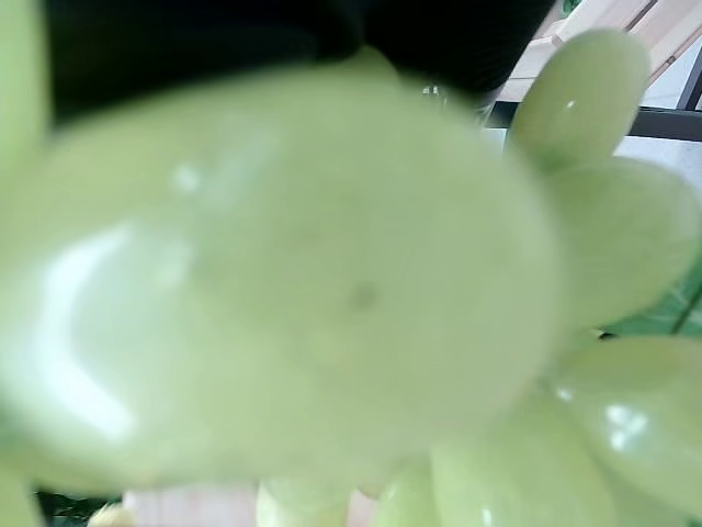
<question>Guess how far the spot at (519, 210) is from the lens.
Options: 7.6 cm | 18.4 cm | 11.8 cm</question>
<answer>7.6 cm</answer>
<question>What's the straight distance from the spot at (426, 198) over to the spot at (128, 439)?
Options: 39.0 cm | 17.9 cm | 85.2 cm | 8.2 cm</question>
<answer>8.2 cm</answer>
<question>camera to the spot at (258, 234) distance pls
Options: 7.1 cm | 4.9 cm</question>
<answer>7.1 cm</answer>
